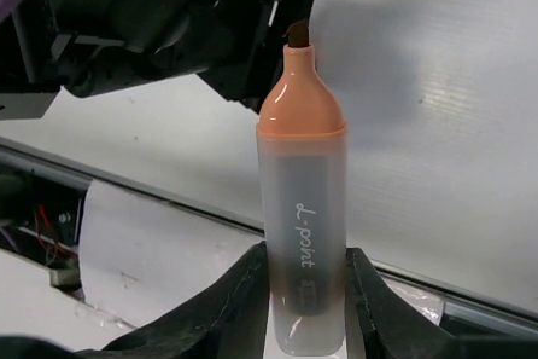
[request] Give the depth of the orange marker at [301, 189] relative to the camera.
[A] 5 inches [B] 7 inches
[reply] [A] 5 inches
